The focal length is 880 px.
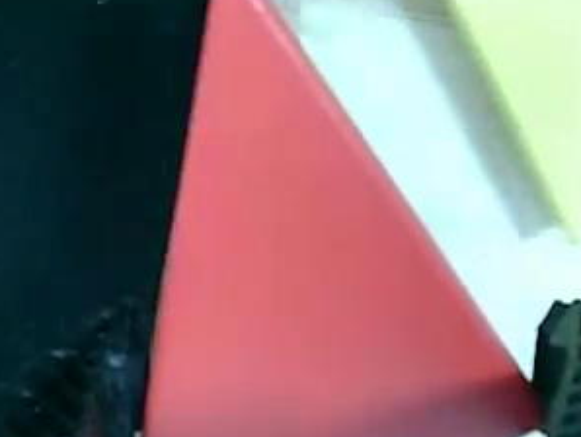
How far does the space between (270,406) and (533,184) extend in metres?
0.05

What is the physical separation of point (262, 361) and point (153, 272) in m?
0.03

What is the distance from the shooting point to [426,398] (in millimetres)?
123

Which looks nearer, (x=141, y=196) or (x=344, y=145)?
(x=344, y=145)

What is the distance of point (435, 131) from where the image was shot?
0.437 feet

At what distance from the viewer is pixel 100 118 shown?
128mm

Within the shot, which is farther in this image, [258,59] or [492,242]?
[492,242]

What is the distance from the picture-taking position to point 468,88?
0.429ft

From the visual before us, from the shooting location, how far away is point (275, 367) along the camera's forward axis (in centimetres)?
12.0

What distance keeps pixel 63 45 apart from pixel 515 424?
8.2 centimetres

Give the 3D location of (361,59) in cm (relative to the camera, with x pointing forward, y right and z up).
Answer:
(12.6, 1.0, 2.3)

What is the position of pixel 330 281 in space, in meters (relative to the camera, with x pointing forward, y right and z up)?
(0.116, 0.005, -0.008)

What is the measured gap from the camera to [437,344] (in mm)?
121

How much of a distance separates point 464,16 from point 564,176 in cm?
3.0

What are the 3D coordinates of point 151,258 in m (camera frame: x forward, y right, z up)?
(0.139, -0.022, -0.006)

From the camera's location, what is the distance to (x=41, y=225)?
135mm

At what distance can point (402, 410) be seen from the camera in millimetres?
124

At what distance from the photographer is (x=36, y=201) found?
13.3 cm

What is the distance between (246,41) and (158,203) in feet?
0.13

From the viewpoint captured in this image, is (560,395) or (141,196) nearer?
(560,395)

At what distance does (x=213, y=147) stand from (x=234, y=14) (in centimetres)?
1.6
